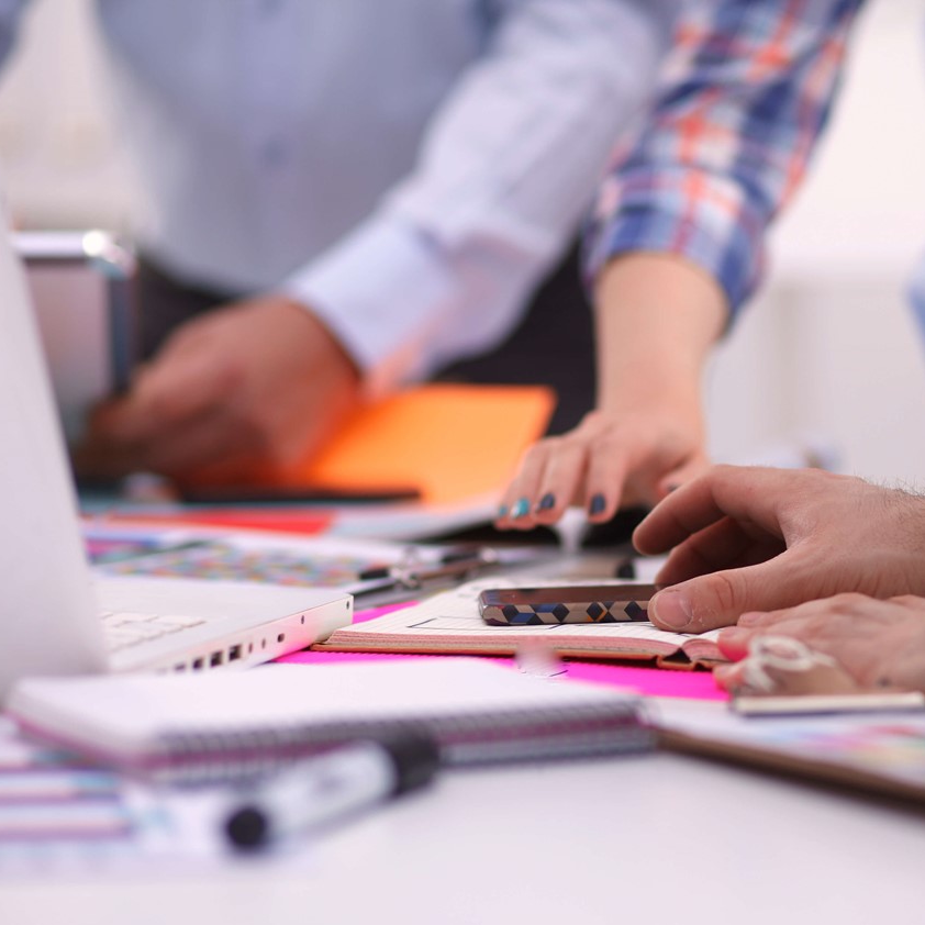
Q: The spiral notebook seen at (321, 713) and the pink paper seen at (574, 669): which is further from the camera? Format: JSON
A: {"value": "pink paper"}
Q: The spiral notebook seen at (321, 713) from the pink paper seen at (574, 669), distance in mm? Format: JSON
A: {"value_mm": 190}
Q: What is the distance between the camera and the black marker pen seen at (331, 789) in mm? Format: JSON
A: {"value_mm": 671}
